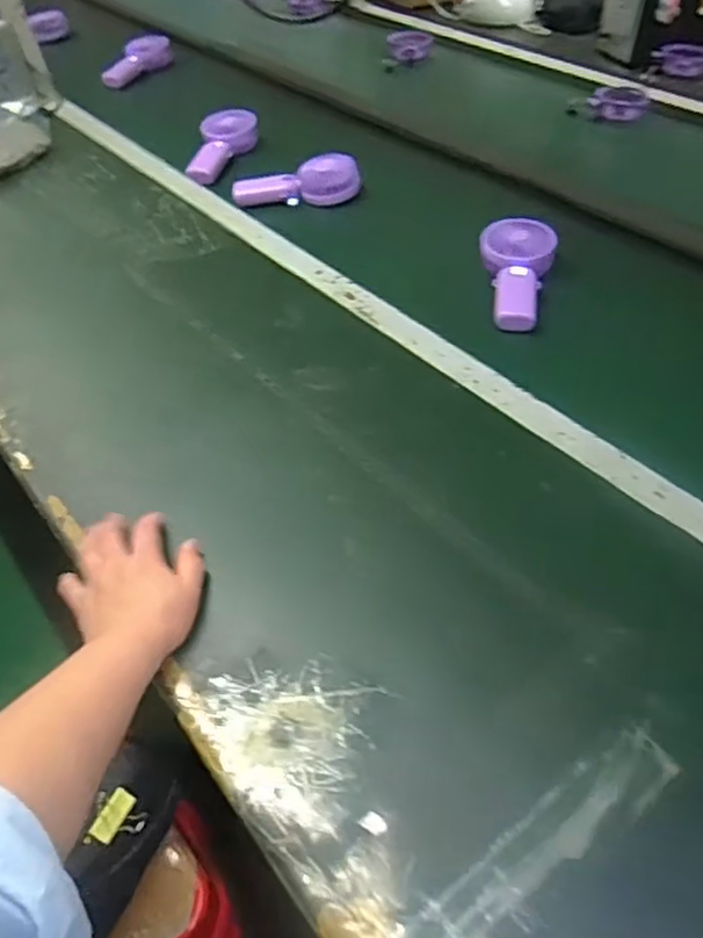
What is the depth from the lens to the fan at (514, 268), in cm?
83.7
